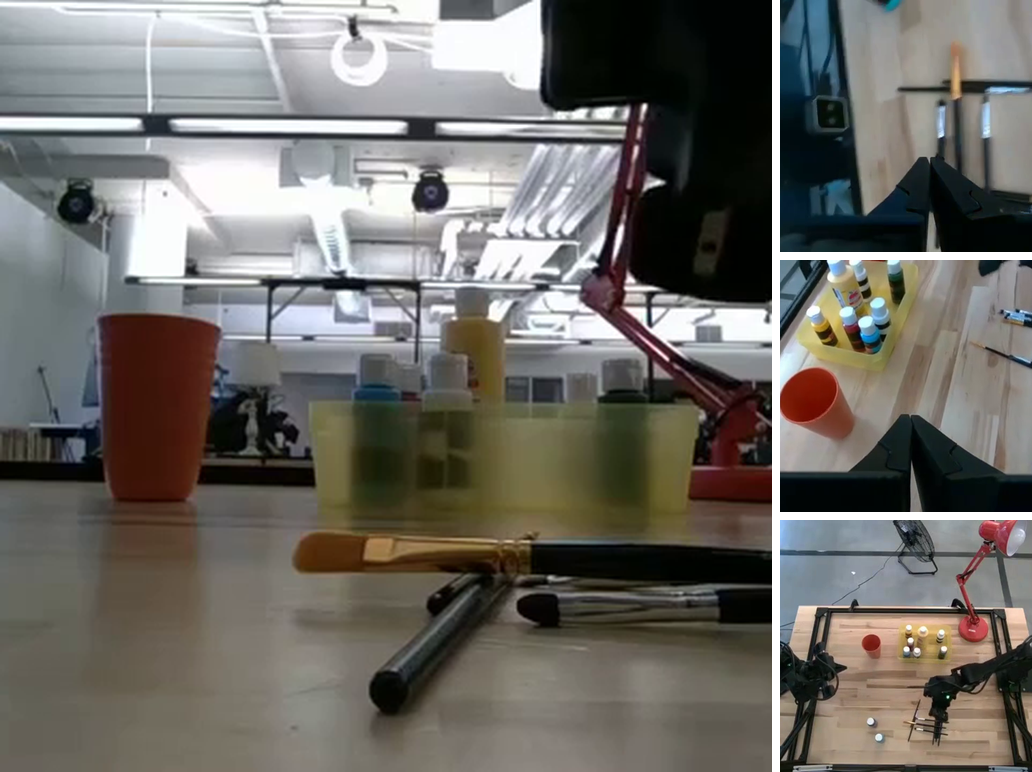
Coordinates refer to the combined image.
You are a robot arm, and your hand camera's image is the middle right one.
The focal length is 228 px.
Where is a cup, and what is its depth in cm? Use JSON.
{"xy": [814, 403], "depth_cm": 36.6}
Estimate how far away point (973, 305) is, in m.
0.494
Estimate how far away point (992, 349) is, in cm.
42.9
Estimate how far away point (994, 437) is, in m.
0.356
